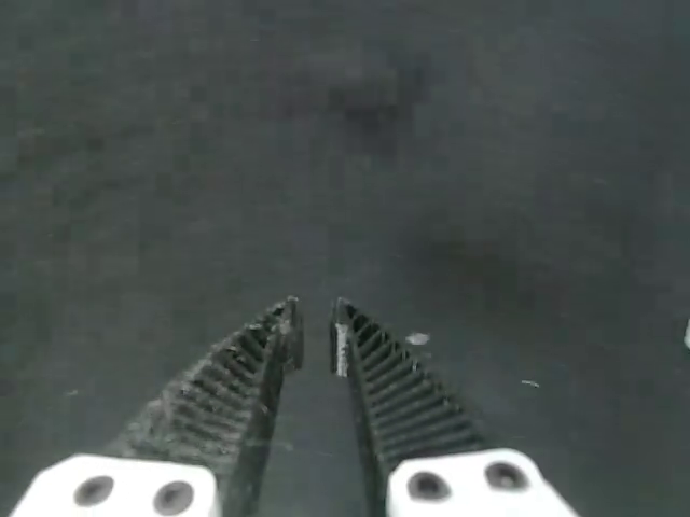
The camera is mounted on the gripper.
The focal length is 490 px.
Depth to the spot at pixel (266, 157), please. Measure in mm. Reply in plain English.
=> Somewhere near 176 mm.
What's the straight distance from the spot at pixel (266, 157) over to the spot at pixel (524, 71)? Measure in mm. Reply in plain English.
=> Close to 98 mm.
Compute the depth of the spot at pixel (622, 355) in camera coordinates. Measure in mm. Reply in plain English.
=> The camera is 192 mm from the spot at pixel (622, 355).
